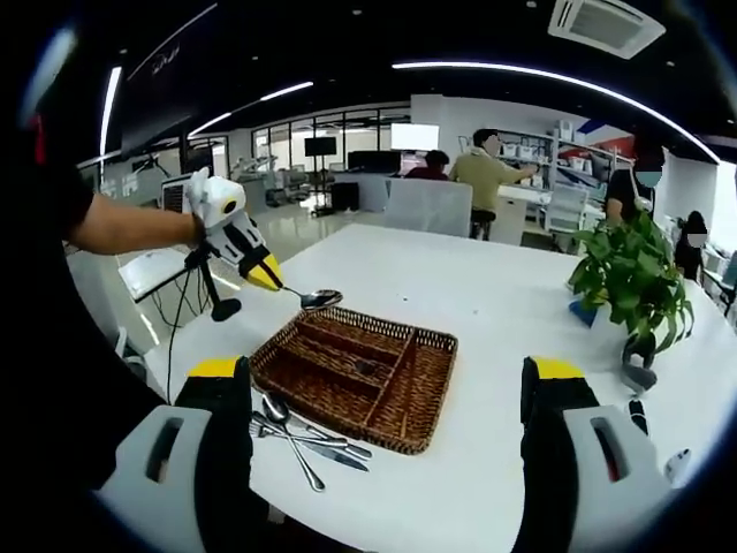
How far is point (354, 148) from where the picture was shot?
5.575 meters

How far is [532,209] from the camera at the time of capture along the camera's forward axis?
274.6cm

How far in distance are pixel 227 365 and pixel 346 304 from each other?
1.918ft

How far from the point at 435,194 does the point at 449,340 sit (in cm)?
93.7

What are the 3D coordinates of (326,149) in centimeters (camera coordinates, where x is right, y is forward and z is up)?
(-99.2, 402.8, 193.5)

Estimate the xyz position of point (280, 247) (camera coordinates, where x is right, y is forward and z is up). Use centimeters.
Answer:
(-142.6, 323.5, 12.9)

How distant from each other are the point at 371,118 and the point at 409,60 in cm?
250.3

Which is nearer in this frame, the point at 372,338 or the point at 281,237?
the point at 372,338

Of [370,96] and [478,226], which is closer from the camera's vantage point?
[478,226]

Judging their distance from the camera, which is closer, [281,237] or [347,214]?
[281,237]

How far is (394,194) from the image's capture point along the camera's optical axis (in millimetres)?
1321

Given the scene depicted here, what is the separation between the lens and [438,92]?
173.15 inches

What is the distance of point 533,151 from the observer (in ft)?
12.745

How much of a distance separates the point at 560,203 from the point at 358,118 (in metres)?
4.954

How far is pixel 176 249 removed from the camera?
617 millimetres

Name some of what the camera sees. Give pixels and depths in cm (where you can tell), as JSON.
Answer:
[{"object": "leafy potted plant", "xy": [631, 277]}, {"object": "tray", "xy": [403, 396], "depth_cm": 38.4}, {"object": "spoon", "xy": [318, 300], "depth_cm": 28.9}]

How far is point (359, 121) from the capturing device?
5332 mm

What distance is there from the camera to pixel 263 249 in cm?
33.7
